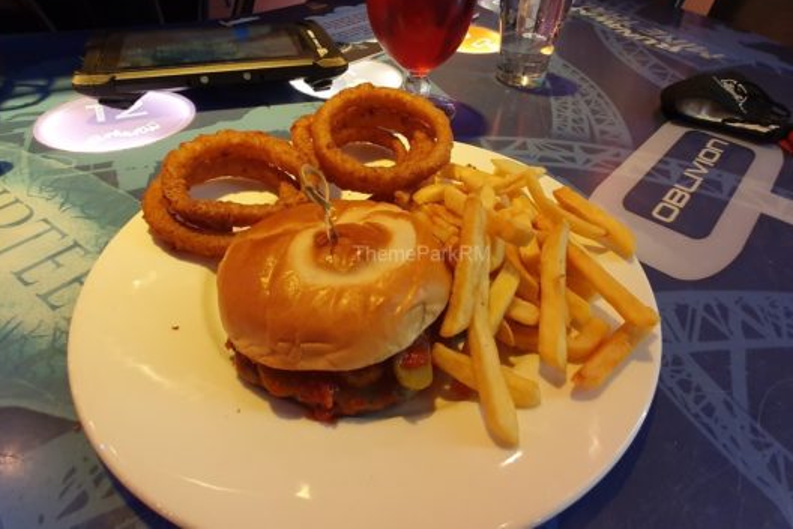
Input: Quick one: the black phone at column 205, row 59 or the pile of french fries at column 527, row 286, which is farther out from the camera?
Output: black phone
Input: Quick one: the burger at column 334, row 307 or the fried food at column 379, row 131, which is farther out from the camera?
Output: fried food
Input: Checking: how far is the black phone at column 205, row 59 from the burger at column 334, row 307? I need it in inches. Number only.
Output: 11.7
